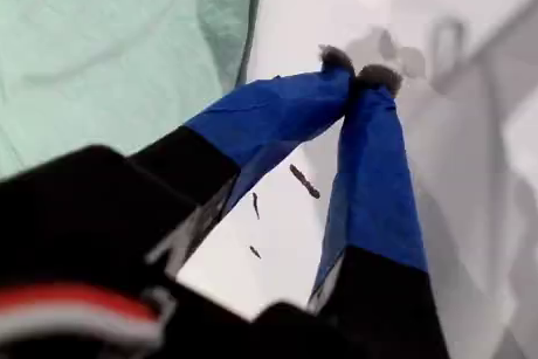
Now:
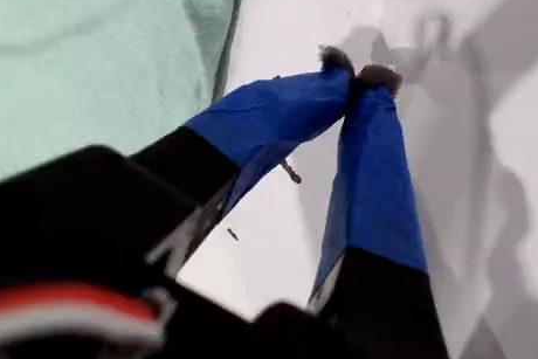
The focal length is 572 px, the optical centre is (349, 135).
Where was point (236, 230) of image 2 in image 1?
[259, 249]
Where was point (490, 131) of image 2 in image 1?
[506, 138]
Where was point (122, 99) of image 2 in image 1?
[146, 124]
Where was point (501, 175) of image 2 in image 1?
[518, 182]
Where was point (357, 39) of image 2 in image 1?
[369, 52]
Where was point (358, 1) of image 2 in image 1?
[368, 15]
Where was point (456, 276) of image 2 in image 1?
[479, 288]
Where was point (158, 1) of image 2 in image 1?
[177, 26]
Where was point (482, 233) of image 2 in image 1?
[503, 242]
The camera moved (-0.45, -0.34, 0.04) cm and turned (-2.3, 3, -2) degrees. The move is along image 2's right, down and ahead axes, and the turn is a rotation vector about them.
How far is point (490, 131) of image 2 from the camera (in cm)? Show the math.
Match in image 1: (506, 138)
Lens distortion: small
With the camera's turn undone = (506, 138) rotated by (2.3, -3, 2) degrees = (474, 120)
Shift in x = 474 - 490 = -16 px
Pixels from centre = 474 - 349 = 125 px
Depth = (focal length · move right - pixels from centre · move ahead) / shift = (572 · (-0.45) - 125 · 0.04) / (-16) = (-257.4 - 5) / (-16) = -262.4 / (-16) = 16.4 cm
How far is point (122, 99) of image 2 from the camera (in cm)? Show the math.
Match in image 1: (146, 124)
Lens distortion: small
With the camera's turn undone = (146, 124) rotated by (2.3, -3, 2) degrees = (112, 93)
Shift in x = 112 - 122 = -10 px
Pixels from centre = 112 - 349 = -237 px
Depth = (focal length · move right - pixels from centre · move ahead) / shift = (572 · (-0.45) - (-237) · 0.04) / (-10) = (-257.4 - (-9.48)) / (-10) = -247.92 / (-10) = 24.8 cm
